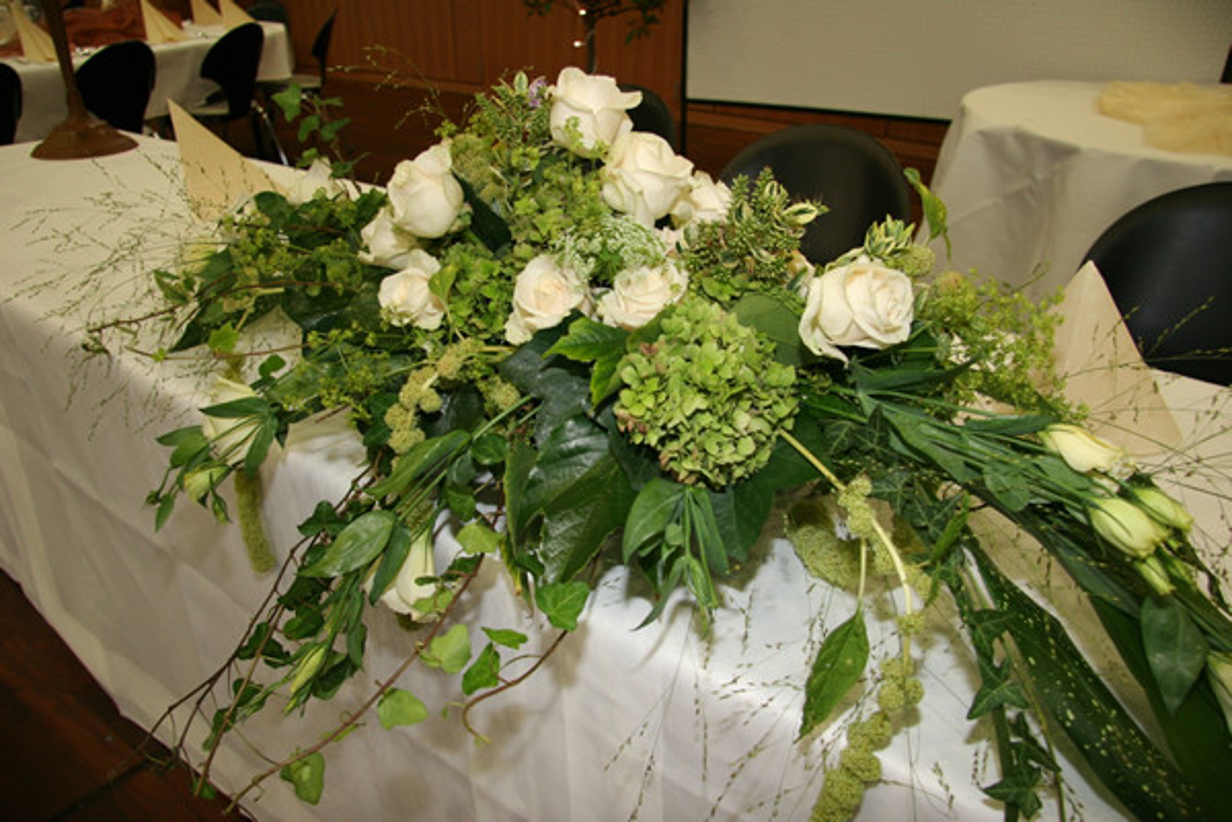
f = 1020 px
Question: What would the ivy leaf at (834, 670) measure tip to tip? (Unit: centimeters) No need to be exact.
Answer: 11

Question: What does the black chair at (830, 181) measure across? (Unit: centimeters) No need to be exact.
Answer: 36

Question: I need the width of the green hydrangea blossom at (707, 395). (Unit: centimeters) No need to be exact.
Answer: 15

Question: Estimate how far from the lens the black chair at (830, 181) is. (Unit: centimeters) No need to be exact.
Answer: 208

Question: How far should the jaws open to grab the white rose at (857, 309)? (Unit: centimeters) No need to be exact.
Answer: 9

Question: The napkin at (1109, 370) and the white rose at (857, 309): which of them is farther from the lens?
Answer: napkin

